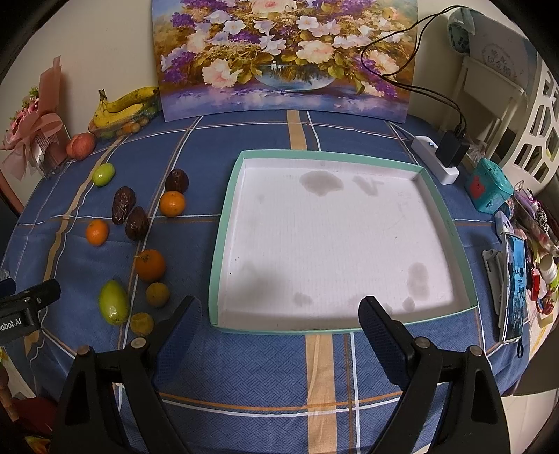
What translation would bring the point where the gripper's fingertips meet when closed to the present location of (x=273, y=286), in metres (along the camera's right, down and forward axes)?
(-0.006, 0.010, 0.079)

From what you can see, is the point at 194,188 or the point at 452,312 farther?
the point at 194,188

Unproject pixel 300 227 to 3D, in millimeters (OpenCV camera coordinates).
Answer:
(25, -14, 245)

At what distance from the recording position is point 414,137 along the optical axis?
35.9cm

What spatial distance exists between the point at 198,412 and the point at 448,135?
517 millimetres

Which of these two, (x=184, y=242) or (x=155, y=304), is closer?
(x=155, y=304)

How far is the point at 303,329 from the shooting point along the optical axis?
7.35 inches

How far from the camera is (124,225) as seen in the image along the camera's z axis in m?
0.25

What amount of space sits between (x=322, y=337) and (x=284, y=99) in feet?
1.47

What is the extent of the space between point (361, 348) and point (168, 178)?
11.87 inches

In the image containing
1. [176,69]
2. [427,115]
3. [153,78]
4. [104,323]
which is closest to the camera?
[104,323]

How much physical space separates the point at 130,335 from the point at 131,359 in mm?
171

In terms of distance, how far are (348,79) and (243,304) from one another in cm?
47.3

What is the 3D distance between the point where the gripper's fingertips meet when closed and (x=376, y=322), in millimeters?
62

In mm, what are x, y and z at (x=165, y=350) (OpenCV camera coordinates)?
(-42, 42, 65)

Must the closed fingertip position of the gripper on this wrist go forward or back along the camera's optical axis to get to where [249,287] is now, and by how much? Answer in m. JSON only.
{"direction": "forward", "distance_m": 0.078}

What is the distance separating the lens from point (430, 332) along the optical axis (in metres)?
0.18

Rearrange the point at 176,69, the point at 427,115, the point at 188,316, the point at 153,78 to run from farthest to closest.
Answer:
the point at 427,115 > the point at 153,78 > the point at 176,69 > the point at 188,316

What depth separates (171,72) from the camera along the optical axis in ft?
1.05

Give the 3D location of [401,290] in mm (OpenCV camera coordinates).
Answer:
(136, 56, 203)

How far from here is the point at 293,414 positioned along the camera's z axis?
0.469 ft

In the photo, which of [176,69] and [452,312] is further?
[176,69]

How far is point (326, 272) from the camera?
0.707 ft

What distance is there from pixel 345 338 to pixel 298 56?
0.49m

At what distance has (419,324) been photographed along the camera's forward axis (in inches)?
7.22

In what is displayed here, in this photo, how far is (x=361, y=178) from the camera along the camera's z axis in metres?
0.29

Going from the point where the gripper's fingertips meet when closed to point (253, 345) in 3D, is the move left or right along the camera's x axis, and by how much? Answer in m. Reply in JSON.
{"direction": "left", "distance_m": 0.024}
